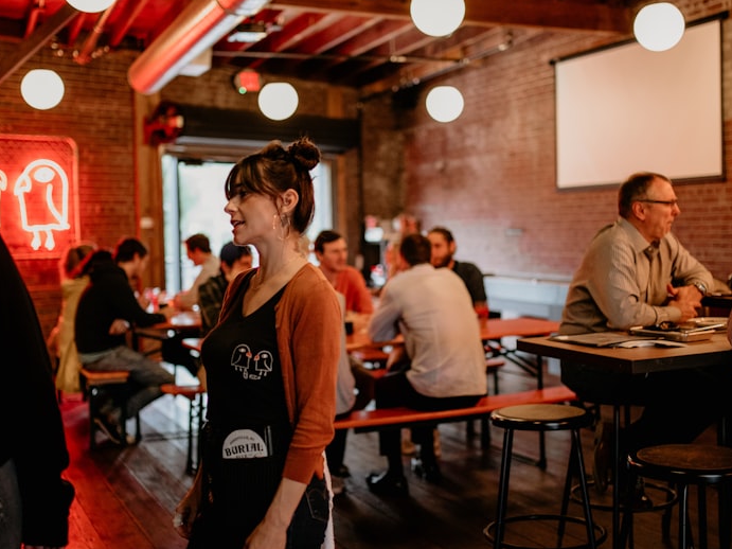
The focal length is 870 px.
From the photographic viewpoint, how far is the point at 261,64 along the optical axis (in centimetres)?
1132

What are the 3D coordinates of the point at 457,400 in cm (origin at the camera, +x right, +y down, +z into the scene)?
(47, 65, 455)

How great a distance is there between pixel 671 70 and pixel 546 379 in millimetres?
3024

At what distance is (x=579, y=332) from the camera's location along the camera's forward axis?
4.09m

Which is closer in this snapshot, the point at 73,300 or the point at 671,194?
the point at 671,194

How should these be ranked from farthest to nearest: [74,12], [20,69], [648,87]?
[20,69] > [648,87] > [74,12]

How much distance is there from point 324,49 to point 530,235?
336cm

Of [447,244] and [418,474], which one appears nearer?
[418,474]

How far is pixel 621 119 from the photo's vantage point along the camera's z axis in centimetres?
828

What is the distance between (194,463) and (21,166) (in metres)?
5.42

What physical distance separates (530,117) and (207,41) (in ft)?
13.8

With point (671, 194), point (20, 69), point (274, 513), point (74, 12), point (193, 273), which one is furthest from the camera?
point (193, 273)

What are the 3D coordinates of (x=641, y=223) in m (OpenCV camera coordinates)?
(1.27, -0.24, 4.02)

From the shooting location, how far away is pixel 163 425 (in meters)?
6.77

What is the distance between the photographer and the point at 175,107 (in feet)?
33.0

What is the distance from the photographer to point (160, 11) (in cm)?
924

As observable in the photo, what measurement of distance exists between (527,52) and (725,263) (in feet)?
11.5

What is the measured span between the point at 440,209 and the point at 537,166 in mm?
2142

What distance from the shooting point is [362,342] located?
208 inches

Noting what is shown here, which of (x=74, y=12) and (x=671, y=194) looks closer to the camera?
(x=671, y=194)

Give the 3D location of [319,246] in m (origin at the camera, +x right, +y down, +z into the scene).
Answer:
(-0.31, -0.19, 5.78)

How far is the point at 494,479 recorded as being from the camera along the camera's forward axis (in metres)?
5.04

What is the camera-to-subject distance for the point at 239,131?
11065 millimetres
